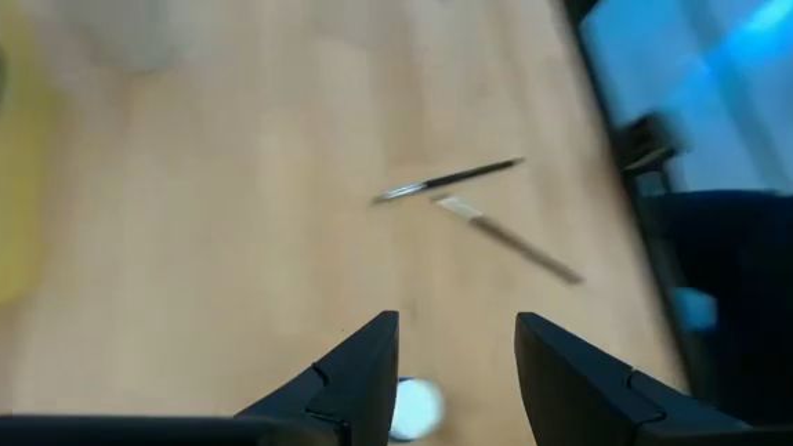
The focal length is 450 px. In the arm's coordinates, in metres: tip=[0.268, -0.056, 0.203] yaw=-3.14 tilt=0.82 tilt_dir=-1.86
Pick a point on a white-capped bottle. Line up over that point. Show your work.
White-capped bottle: at (413, 409)
Going straight down, the gripper lands at: (337, 408)
Error right in the picture ≈ 0.024 m
Error up in the picture ≈ -0.008 m
Picture right, in the arm's axes = (cos(yaw), sin(yaw)) = (cos(-3.14), sin(-3.14)) = (-1.000, -0.002)
Picture up, in the arm's axes = (-sin(yaw), cos(yaw)) = (0.002, -1.000)
Move = error right · picture right + error up · picture up = 0.024 · (-1.000, -0.002) + (-0.008) · (0.002, -1.000) = (-0.024, 0.008) m
Goal = tip + move = (0.268, -0.056) + (-0.024, 0.008) = (0.244, -0.048) m
Length of the move = √((-0.024)² + 0.008²) = 0.025 m
Lined up before moving (within 0.02 m)? 0.025 ≥ 0.02, so no
